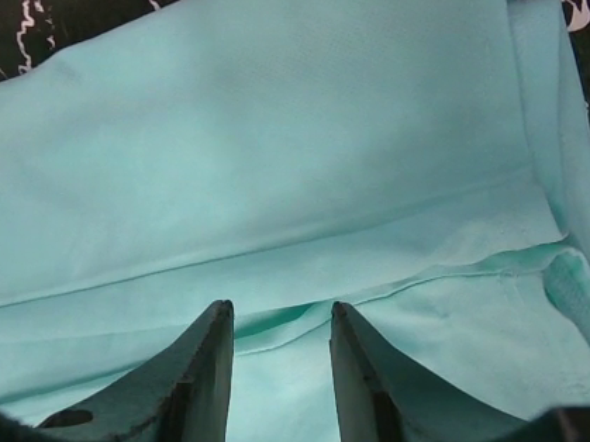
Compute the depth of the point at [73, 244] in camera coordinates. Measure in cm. 24.8 centimeters
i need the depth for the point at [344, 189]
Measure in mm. 214 millimeters
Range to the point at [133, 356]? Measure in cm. 26.3 centimeters
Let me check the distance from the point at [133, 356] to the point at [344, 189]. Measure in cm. 13.4 centimeters
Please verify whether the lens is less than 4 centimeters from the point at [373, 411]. Nope
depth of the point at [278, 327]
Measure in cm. 23.7 centimeters
